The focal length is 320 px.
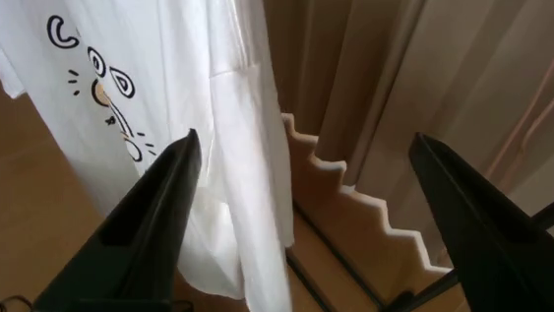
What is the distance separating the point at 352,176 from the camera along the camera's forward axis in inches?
51.11

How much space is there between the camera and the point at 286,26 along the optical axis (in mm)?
1111

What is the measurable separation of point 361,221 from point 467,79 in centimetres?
68.4

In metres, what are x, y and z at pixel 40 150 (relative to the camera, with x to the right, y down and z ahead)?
(-1.057, -0.026, 1.412)

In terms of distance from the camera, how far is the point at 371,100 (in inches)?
40.18

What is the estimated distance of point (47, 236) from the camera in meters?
1.189

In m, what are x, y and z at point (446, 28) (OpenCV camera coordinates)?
(0.377, -0.284, 0.690)

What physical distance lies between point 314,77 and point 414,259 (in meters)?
0.772

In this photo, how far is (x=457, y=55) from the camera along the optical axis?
2.317 feet

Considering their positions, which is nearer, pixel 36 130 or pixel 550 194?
pixel 550 194

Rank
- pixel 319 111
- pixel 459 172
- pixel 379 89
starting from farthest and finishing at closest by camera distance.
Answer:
pixel 319 111 > pixel 379 89 > pixel 459 172

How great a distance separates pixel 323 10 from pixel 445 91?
1.416 feet

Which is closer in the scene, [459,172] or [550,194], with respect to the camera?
[459,172]

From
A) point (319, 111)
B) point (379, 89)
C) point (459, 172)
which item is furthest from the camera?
point (319, 111)

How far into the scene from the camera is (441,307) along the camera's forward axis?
1.060 m

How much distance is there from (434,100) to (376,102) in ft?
0.671

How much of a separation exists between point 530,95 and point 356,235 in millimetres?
752

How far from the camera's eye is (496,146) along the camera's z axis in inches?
29.19

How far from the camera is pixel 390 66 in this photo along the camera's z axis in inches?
34.77

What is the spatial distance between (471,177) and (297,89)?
1223mm

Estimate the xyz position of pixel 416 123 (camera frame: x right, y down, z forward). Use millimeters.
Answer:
(414, -95, 921)

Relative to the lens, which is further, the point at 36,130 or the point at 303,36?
the point at 36,130

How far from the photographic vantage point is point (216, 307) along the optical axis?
42.16 inches
